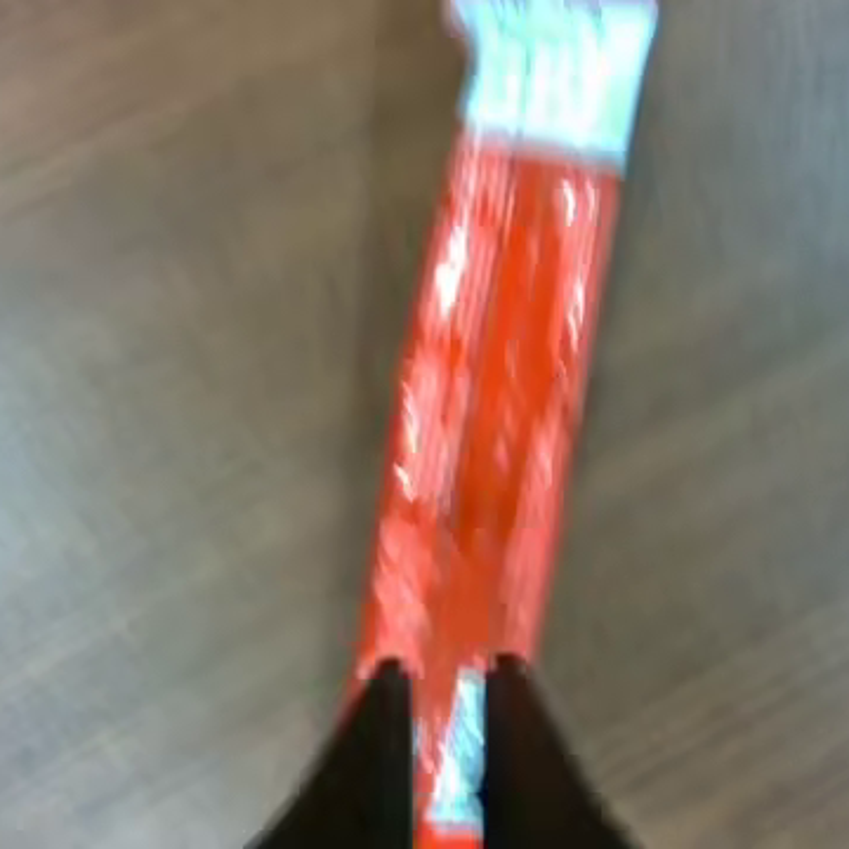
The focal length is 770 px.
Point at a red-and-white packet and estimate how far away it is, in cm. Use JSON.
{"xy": [505, 314], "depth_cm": 12.3}
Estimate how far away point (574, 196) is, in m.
0.123
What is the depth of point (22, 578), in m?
0.119
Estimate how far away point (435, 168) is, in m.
0.121
